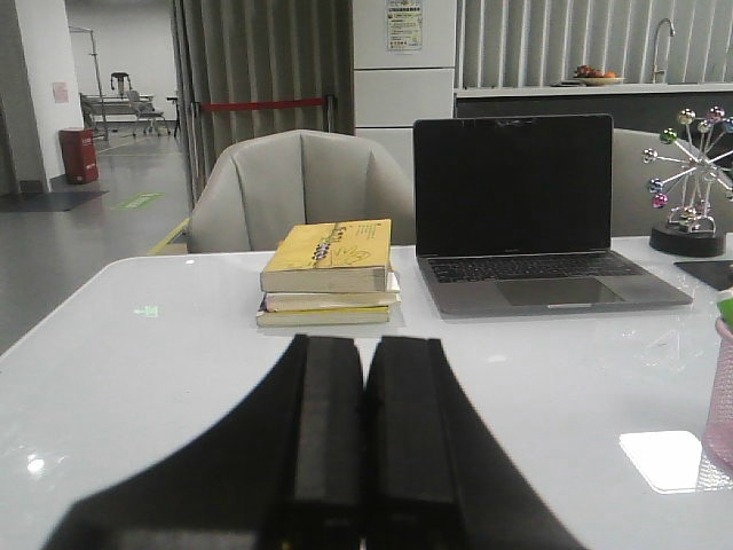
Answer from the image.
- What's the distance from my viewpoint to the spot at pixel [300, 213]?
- 48.7 in
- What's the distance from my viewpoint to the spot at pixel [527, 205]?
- 33.8 in
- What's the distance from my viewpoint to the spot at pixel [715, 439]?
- 16.1 in
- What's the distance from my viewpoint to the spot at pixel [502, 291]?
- 28.1 in
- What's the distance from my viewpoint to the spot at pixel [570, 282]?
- 29.0 in
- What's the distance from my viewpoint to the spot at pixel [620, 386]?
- 20.1 in
